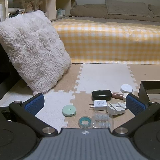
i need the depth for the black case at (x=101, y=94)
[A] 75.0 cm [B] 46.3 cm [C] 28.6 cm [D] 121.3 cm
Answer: B
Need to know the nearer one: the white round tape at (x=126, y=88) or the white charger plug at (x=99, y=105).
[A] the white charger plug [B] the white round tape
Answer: A
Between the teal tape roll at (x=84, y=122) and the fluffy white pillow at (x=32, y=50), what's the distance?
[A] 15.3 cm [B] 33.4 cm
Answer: B
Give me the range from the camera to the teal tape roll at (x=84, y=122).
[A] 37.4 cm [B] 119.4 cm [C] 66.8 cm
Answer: A
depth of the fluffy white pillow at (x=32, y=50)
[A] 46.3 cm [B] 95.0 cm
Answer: A
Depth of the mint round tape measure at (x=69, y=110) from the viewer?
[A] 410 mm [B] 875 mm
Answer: A
